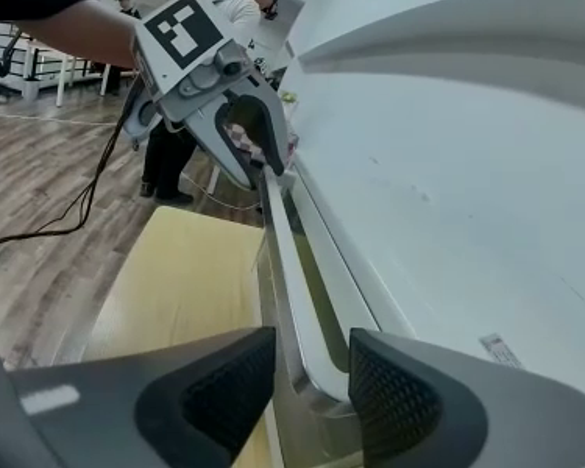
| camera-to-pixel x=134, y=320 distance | 31.2 cm |
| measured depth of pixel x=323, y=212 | 21.1 cm |
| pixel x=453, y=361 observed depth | 6.0 cm |
